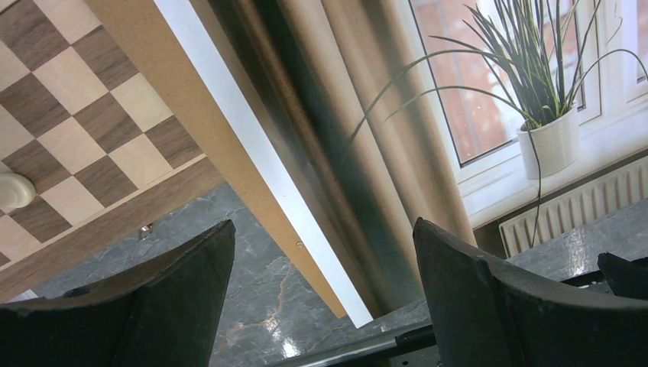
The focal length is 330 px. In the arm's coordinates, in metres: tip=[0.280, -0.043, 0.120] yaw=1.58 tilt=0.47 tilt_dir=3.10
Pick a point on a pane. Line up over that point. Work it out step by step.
Pane: pixel (484, 121)
Where the gripper would land: (322, 160)
Error right in the picture ≈ 0.114 m
Error up in the picture ≈ 0.025 m
Picture right, in the arm's axes = (cos(yaw), sin(yaw)) = (cos(1.58), sin(1.58)) = (-0.009, 1.000)
Picture up, in the arm's axes = (-sin(yaw), cos(yaw)) = (-1.000, -0.009)
Move = error right * picture right + error up * picture up = 0.114 * (-0.009, 1.000) + 0.025 * (-1.000, -0.009) = (-0.026, 0.114) m
Target = tip + move = (0.280, -0.043) + (-0.026, 0.114) = (0.254, 0.071) m
Length of the move = sqrt((-0.026)^2 + 0.114^2) = 0.117 m
Lined up before moving (within 0.02 m)? 0.117 >= 0.02, so no
